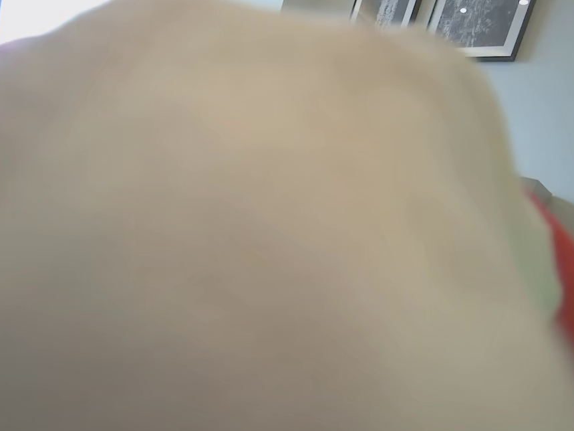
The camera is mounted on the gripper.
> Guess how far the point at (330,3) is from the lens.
~1.936m.
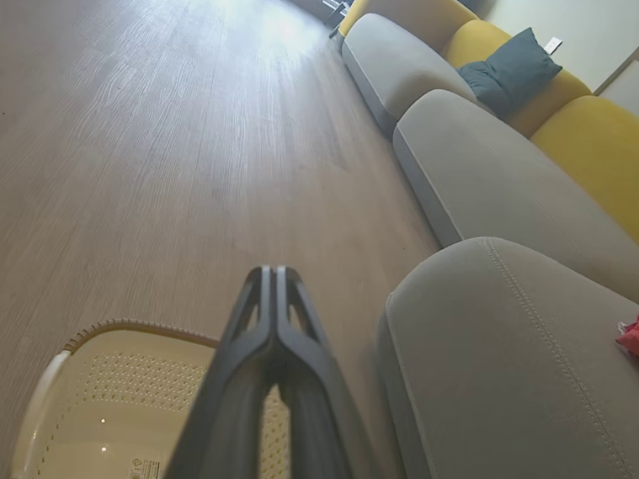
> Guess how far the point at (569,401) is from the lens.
~0.481m.
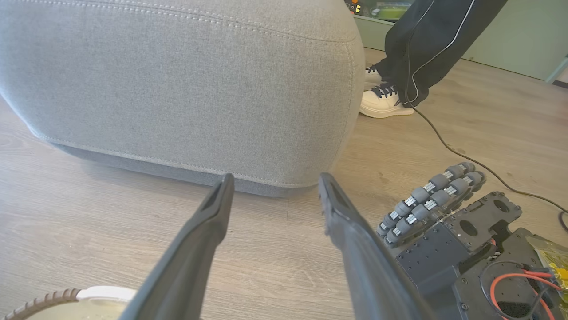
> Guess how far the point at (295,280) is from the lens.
~0.363m.
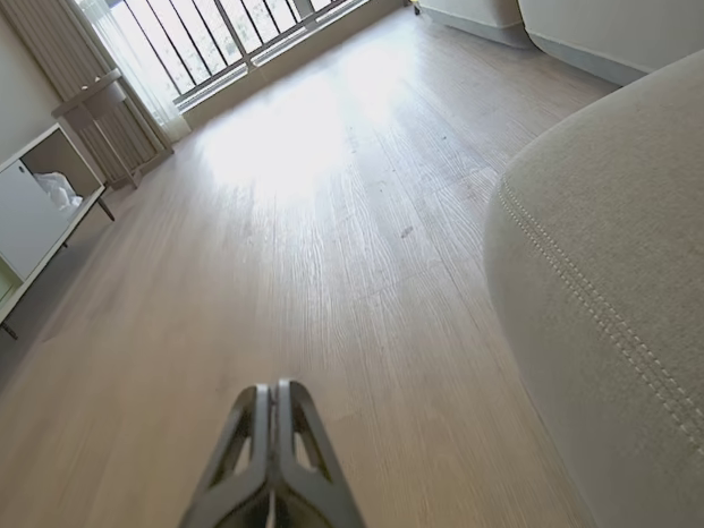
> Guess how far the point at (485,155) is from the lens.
~1.295m.
